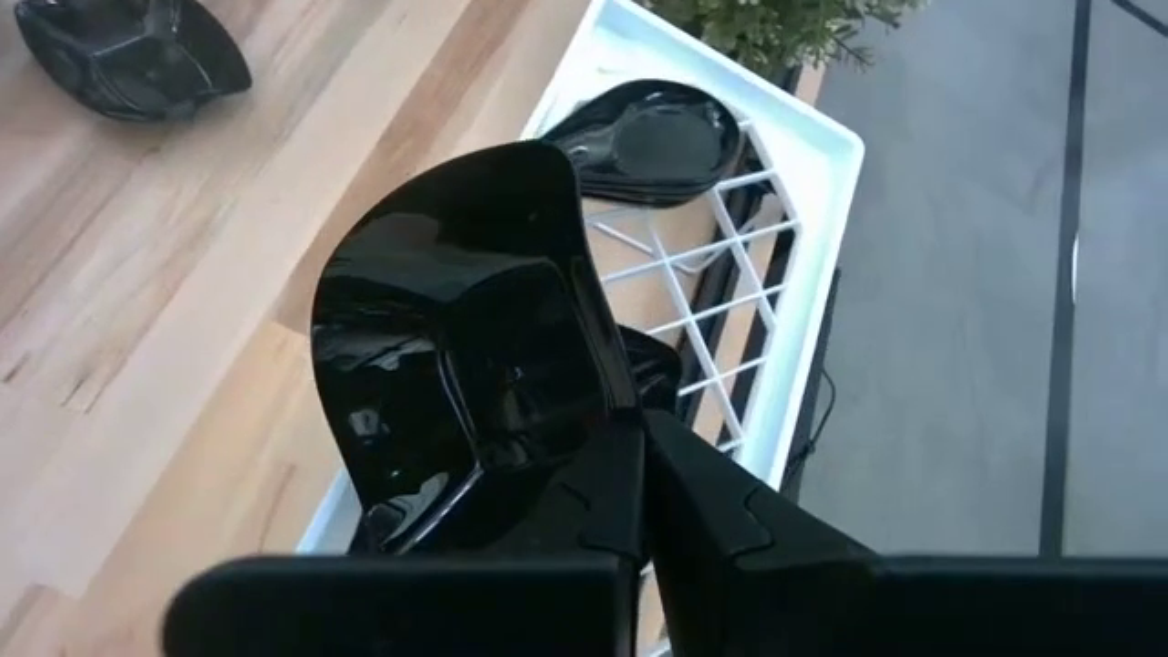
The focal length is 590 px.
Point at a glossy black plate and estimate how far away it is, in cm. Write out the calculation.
Pixel: (650, 139)
Opposite edges: (611, 90), (691, 199)
Size in the image = sqrt((691 - 611)^2 + (199 - 90)^2) = 135 px
Actual size ≈ 5.3 cm
Distance = focal length * actual size / size in the image = 590 * 5.3 / 135 = 23.2 cm
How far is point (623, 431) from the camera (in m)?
0.094
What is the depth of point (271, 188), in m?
0.356
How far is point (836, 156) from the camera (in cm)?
27.2
